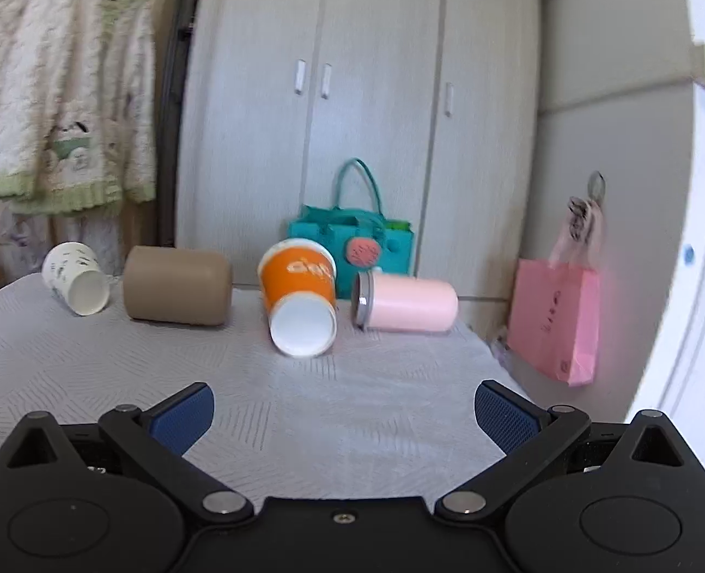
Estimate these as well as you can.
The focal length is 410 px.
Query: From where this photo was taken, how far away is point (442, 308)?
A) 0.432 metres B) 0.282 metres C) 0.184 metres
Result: A
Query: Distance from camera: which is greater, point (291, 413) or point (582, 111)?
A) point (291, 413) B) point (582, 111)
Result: B
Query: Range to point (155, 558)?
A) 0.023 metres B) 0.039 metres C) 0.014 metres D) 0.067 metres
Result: B
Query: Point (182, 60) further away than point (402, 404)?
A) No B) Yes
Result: B
